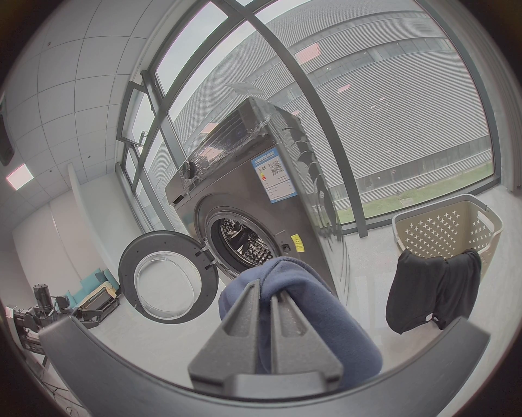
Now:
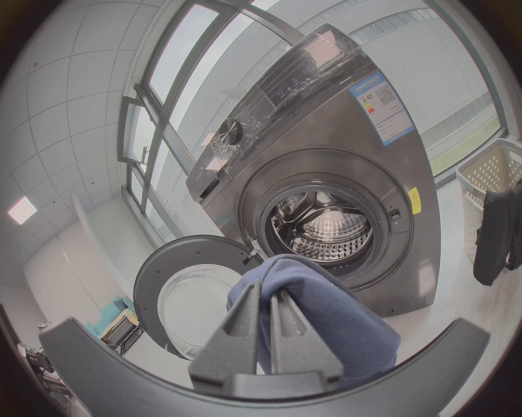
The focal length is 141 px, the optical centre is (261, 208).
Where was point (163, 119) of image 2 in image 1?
[162, 110]
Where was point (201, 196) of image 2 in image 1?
[174, 203]
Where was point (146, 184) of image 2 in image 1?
[140, 166]
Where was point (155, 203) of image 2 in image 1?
[145, 184]
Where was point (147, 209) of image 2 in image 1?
[137, 188]
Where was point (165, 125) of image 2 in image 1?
[164, 116]
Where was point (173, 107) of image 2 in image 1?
[173, 100]
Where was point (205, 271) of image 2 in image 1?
[168, 256]
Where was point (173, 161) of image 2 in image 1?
[166, 151]
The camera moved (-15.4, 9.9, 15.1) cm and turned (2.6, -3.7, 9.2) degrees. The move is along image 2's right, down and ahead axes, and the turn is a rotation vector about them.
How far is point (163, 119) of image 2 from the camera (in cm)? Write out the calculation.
Same point in image 1: (162, 110)
Lens distortion: too large to triangulate
Depth: about 134.1 cm
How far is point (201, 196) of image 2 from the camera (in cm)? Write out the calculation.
Same point in image 1: (174, 203)
Lens distortion: too large to triangulate
Depth: about 44.0 cm
